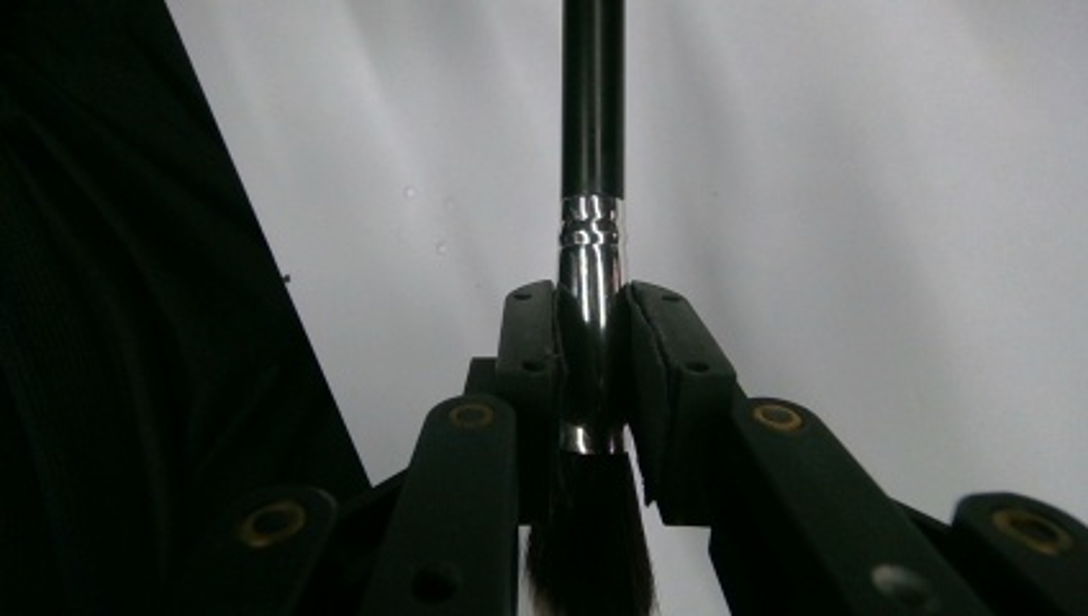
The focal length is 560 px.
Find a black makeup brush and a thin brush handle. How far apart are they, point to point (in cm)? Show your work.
Black makeup brush: pixel (586, 558), depth ≈ 8.3 cm
Thin brush handle: pixel (591, 237), depth ≈ 9.6 cm
Difference across the image ≈ 5.0 cm
Depth difference = 9.6 − 8.3 = 1.3 cm
Straight-line distance = √(difference across the image² + depth difference²) = √(5.0² + 1.3²) = 5.2 cm
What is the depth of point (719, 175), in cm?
17.9
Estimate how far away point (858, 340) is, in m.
0.175
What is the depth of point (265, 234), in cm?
19.8
